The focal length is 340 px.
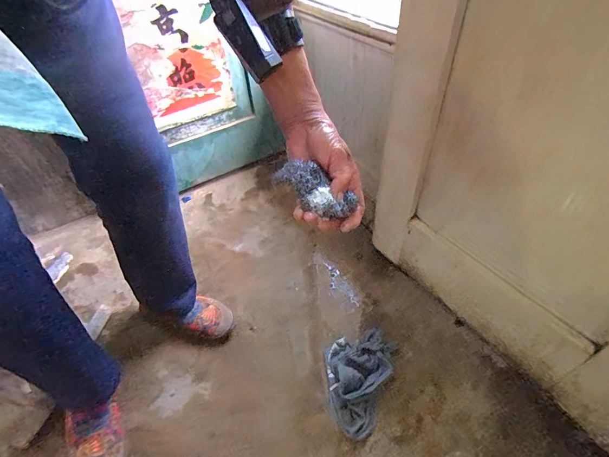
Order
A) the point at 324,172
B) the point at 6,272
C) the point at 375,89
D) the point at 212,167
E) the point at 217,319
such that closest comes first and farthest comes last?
the point at 324,172 → the point at 6,272 → the point at 217,319 → the point at 375,89 → the point at 212,167

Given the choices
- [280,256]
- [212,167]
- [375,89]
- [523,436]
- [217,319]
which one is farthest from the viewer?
[212,167]

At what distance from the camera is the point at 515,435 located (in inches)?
22.89

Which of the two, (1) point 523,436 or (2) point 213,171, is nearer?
(1) point 523,436

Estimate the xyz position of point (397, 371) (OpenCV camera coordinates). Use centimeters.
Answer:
(18.4, 28.0, 66.7)

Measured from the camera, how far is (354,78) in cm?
84.6

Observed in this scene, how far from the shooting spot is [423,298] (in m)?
0.75

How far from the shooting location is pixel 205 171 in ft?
3.46

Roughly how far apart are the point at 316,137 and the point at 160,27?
2.098ft

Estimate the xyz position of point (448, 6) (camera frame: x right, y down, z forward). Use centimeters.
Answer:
(18.3, -28.2, 43.1)

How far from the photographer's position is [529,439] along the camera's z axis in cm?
57.2

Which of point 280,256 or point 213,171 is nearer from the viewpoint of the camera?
point 280,256

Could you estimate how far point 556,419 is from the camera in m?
0.58

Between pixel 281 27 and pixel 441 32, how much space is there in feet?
0.80

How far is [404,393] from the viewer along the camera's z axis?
63.8 centimetres

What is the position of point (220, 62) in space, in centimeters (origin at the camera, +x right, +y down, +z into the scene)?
(-21.5, -42.4, 86.8)

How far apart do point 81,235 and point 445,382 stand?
3.188 feet

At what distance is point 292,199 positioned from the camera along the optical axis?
982 millimetres

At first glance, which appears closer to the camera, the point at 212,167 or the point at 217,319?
the point at 217,319

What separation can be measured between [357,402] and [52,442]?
546 millimetres

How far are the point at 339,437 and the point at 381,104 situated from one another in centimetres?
70.2

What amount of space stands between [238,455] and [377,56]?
0.83 m

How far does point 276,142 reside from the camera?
108.8cm
